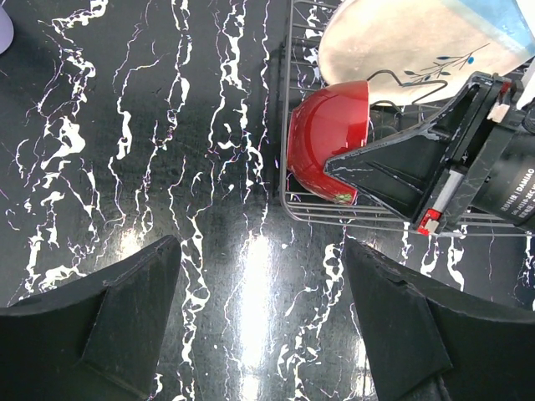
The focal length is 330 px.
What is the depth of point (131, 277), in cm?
9.5
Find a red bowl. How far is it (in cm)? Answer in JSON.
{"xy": [329, 121], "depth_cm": 26.7}
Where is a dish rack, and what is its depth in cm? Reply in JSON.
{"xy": [309, 16], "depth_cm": 39.9}
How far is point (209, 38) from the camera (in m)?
0.372
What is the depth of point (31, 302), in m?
0.074
